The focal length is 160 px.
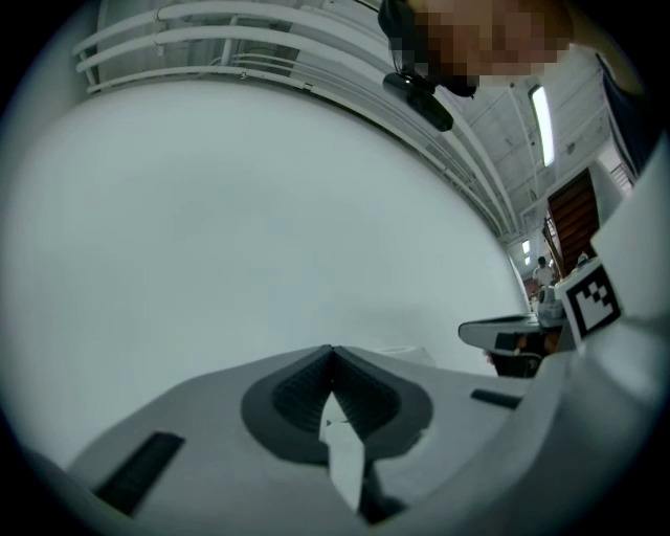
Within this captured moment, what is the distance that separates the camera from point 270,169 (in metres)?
0.307

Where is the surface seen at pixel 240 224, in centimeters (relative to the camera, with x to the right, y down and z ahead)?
(-15.3, -7.2, 23.0)

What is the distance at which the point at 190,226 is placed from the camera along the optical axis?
0.623 feet

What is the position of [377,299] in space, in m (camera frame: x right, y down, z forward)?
(0.082, 0.059, 0.292)

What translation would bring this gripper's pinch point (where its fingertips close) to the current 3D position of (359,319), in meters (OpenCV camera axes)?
(0.035, 0.033, 0.149)

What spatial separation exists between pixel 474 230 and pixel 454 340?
1183 millimetres

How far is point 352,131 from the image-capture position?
2.206 ft

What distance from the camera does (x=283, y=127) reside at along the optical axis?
0.411 meters

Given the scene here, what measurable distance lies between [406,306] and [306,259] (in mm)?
233

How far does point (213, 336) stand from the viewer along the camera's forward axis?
0.159m

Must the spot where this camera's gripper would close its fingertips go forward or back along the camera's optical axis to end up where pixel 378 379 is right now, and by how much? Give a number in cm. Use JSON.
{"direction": "back", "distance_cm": 4.5}

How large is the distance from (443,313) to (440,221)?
1.603ft

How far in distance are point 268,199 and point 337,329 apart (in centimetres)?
26.3

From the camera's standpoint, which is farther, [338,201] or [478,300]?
[478,300]

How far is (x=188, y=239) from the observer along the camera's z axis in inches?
7.24

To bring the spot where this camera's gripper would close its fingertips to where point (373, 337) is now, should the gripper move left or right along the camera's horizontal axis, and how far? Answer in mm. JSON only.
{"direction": "right", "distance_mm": 59}

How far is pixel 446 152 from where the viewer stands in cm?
109.8

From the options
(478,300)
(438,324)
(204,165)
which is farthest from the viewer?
(478,300)

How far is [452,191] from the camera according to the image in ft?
4.158

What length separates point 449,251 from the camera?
0.553 metres

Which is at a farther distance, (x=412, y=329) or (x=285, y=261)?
(x=412, y=329)

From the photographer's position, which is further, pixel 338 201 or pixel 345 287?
pixel 338 201

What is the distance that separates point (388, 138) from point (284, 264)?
1334 millimetres

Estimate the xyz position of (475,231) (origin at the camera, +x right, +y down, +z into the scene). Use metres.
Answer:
(1.165, -0.306, 1.030)

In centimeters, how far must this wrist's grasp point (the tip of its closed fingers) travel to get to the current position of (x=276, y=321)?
12.8

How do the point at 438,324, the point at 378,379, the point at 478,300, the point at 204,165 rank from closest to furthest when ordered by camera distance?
the point at 378,379, the point at 204,165, the point at 438,324, the point at 478,300

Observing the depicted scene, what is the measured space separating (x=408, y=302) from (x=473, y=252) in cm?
79.8
